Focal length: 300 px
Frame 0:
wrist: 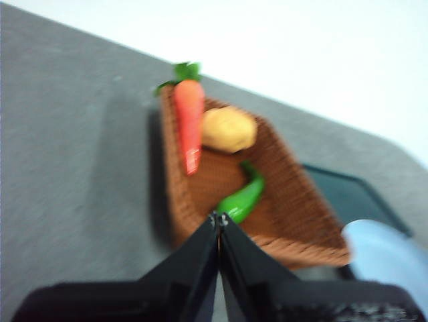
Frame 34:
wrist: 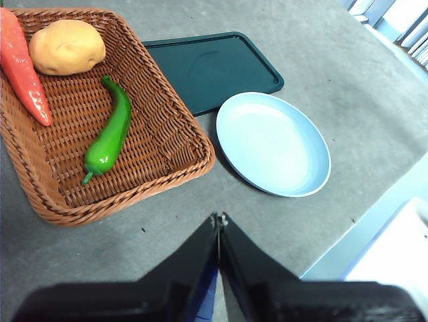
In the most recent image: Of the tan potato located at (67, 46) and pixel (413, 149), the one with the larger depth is pixel (413, 149).
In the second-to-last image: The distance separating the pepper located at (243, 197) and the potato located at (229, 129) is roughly 12.7 cm.
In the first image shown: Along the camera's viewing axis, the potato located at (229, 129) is 42.3 cm out.
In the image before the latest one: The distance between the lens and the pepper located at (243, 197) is 32.9 cm.
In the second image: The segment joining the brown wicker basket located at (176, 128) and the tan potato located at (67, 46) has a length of 16.2 cm.
